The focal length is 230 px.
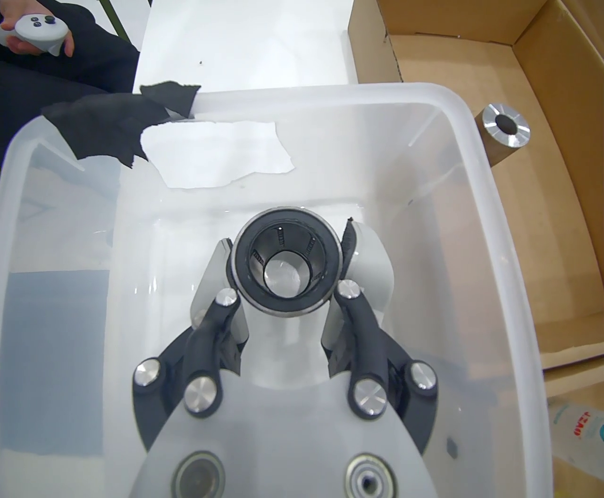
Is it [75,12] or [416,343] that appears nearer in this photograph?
[416,343]

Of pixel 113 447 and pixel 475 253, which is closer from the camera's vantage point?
pixel 475 253

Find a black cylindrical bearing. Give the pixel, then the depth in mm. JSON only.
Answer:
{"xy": [288, 226], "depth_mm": 111}

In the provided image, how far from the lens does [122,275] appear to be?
0.552 feet

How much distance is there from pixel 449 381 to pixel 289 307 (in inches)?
3.34

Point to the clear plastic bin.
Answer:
(452,113)

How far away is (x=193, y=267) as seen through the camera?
6.75 inches

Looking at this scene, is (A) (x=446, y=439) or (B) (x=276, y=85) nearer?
(A) (x=446, y=439)

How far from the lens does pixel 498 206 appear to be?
0.081 metres

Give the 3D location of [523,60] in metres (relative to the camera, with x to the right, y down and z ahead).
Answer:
(0.262, -0.202, 0.223)

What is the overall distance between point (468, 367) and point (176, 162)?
170mm

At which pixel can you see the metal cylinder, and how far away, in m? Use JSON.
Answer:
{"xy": [504, 129], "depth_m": 0.146}

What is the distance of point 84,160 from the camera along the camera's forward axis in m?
0.110

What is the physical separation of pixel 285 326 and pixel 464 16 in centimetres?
35.2

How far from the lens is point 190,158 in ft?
0.390

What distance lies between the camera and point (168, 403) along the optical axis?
62 mm

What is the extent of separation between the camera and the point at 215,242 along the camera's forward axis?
176 millimetres

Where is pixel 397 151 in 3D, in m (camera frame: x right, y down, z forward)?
(0.057, -0.048, 0.123)

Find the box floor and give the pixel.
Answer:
(543, 212)

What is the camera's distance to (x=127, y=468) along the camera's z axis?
136mm

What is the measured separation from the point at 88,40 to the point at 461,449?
642mm
